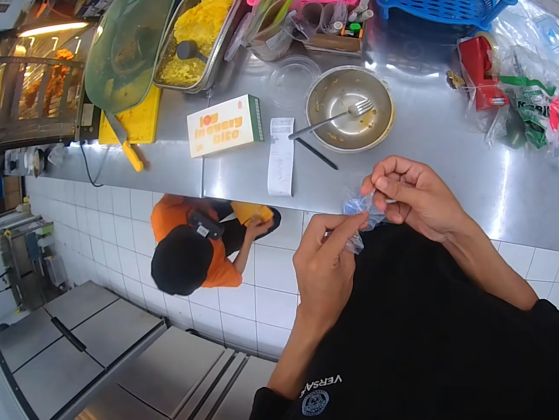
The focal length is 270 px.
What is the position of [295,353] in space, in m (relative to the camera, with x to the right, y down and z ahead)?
(0.016, 0.188, 0.314)

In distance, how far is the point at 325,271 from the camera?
266 mm

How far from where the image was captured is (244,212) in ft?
3.798

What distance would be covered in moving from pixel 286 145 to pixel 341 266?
0.375 metres

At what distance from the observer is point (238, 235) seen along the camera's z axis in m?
1.164

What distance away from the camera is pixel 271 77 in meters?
0.582

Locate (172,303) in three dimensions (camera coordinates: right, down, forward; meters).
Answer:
(-0.957, 0.781, 2.066)

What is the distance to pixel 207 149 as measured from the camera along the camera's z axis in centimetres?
60.2

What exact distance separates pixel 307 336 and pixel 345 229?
143 millimetres

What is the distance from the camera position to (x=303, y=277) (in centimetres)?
28.5

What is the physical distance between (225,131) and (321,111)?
0.715 feet

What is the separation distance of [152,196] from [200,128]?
170.5 cm

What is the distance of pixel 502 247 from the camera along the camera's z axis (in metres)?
1.069

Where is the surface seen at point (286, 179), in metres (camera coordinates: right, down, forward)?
(0.016, -0.069, 0.595)

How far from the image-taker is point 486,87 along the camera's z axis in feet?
1.180

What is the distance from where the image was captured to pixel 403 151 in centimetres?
52.5

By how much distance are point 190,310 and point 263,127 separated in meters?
1.886

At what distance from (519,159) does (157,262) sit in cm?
101.1
